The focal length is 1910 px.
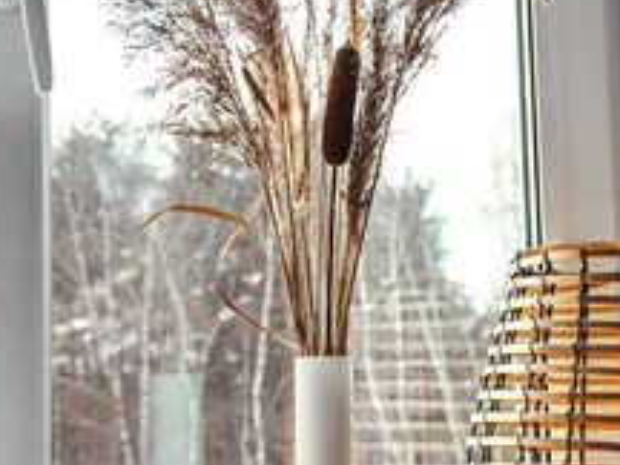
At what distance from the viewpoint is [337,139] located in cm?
144

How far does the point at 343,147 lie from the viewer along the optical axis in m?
1.44

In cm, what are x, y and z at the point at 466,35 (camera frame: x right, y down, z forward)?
(15, -19, 187)

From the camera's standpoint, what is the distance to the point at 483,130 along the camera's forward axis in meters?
1.86

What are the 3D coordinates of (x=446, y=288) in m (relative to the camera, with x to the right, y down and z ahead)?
(0.13, 0.05, 1.82)

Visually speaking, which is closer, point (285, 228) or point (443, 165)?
point (285, 228)

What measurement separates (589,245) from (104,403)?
1.42ft

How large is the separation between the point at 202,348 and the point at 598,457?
0.35 m

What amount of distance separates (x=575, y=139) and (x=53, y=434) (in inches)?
24.1

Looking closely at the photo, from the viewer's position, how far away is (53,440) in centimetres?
160

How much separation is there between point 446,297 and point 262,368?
0.71 feet

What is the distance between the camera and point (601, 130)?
1900 mm

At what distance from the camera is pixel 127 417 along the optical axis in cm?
164

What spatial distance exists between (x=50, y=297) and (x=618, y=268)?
1.81 ft

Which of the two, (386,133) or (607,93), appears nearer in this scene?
(386,133)

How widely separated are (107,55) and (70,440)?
331 mm

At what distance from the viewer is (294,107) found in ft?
5.15

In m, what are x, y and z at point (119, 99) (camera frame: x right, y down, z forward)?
(-0.17, -0.12, 1.65)

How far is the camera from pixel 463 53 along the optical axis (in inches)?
73.6

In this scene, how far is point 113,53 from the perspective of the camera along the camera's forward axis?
1.65m

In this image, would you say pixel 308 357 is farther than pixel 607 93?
No
